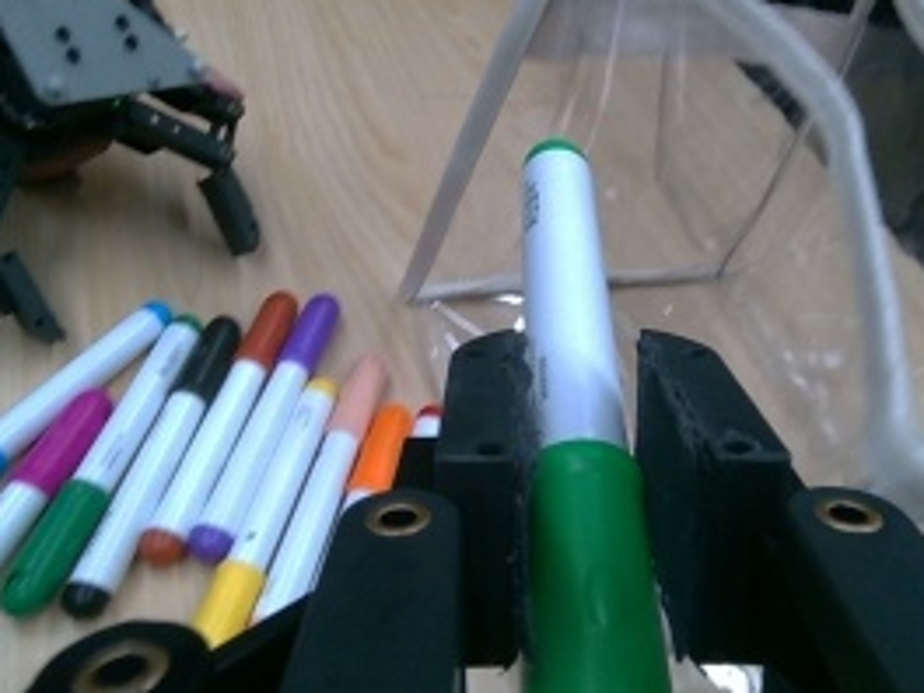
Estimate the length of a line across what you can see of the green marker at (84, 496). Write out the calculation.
Physical span ≈ 12.9 cm
Edge pixels: (13, 615), (191, 318)
Span in pixels = √((191 - 13)² + (615 - 318)²) = 346 px
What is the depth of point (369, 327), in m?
0.371
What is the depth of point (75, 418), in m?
0.284
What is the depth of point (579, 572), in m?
0.083
